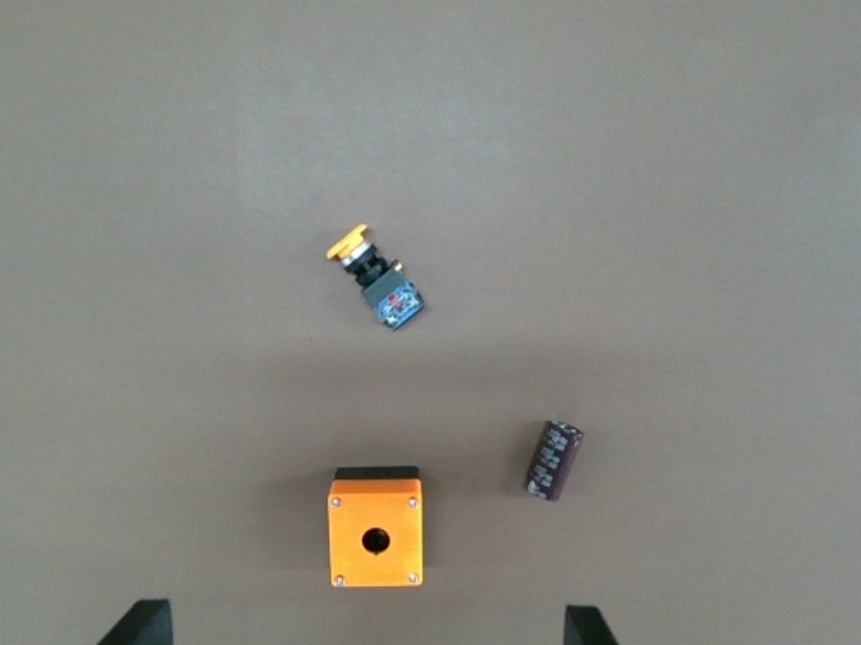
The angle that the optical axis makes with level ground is 82 degrees.
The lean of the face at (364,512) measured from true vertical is 81 degrees.
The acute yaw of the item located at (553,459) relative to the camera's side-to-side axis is 72 degrees.
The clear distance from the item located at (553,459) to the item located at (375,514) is 91 millimetres.
